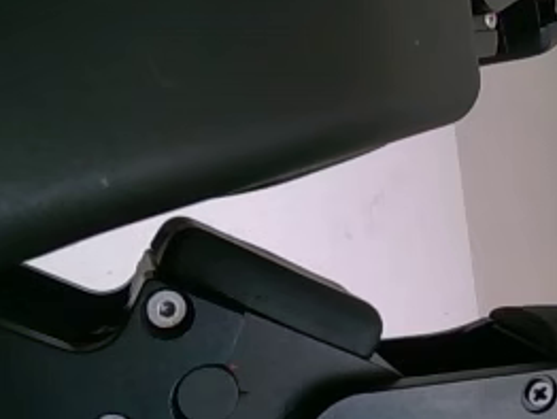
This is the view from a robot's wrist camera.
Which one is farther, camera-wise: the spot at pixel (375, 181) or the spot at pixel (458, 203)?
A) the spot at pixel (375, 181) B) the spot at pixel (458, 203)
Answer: B) the spot at pixel (458, 203)
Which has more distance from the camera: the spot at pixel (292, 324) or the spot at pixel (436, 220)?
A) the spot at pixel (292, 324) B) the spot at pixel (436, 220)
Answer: B) the spot at pixel (436, 220)
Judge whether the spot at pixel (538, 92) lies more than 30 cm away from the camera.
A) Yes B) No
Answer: A) Yes
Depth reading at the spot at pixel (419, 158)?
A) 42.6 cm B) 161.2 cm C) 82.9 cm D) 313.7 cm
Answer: A) 42.6 cm
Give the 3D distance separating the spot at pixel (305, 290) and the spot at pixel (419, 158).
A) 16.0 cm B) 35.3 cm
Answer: B) 35.3 cm
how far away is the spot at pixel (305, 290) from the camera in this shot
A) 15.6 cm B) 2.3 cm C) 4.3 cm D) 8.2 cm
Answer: D) 8.2 cm
